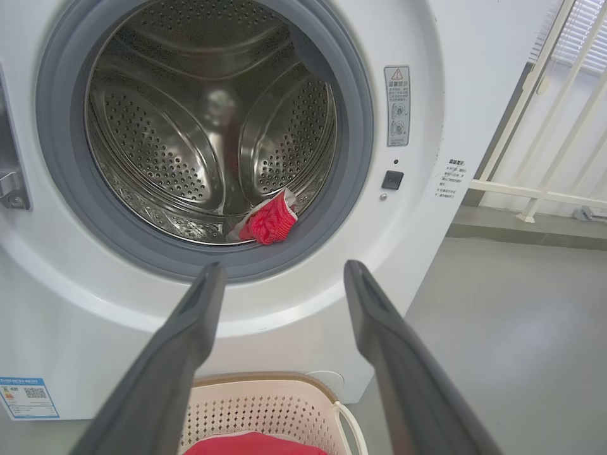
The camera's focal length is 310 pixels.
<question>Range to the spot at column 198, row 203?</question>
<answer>About 27.7 in.</answer>
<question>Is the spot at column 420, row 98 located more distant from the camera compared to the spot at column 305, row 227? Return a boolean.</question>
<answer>False</answer>
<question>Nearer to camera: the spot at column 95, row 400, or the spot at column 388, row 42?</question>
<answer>the spot at column 388, row 42</answer>
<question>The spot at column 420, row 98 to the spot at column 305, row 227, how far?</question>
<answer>Close to 7.6 in.</answer>
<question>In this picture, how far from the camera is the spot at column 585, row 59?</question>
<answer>Estimated at 52.7 in.</answer>
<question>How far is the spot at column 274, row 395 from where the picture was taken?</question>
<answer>Around 19.0 in.</answer>
